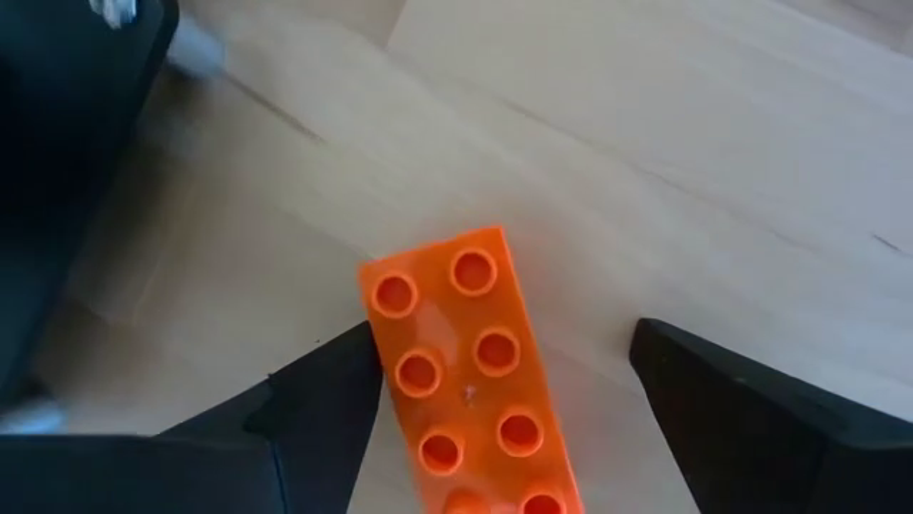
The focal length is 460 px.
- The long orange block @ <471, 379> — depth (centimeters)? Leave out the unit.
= 8.8
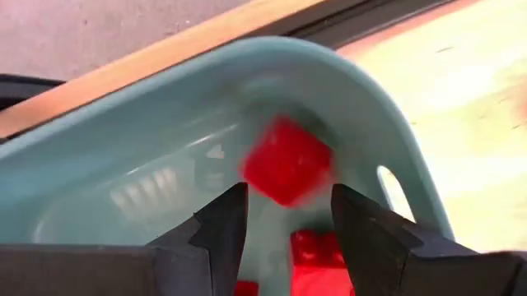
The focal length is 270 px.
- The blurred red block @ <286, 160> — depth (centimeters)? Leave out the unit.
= 13.4
